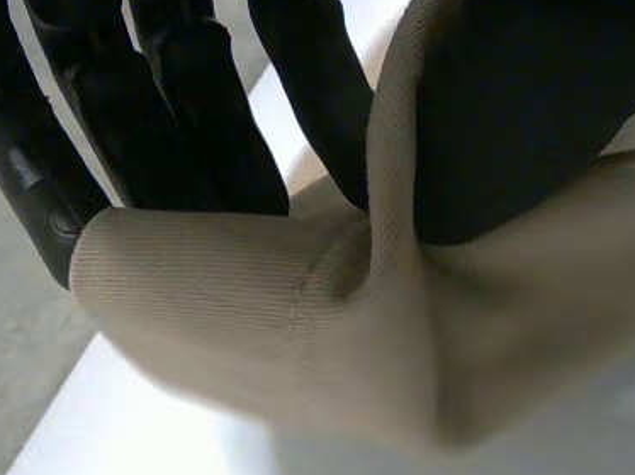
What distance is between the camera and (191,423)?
0.29 meters

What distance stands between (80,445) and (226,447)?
0.530 feet

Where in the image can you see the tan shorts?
[280, 311]

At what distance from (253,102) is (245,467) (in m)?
0.36

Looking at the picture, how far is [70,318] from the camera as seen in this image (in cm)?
48.1

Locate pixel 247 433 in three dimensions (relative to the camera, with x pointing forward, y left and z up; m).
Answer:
(0.248, 0.027, -0.075)

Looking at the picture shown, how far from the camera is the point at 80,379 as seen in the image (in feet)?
1.47

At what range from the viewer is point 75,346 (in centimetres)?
48.2

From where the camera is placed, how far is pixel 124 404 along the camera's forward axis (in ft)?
1.17

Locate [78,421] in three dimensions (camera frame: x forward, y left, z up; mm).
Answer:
(398, 149, -115)

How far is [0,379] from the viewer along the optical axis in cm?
45.3

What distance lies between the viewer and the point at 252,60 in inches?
22.64

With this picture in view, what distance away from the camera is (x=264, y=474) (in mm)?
224
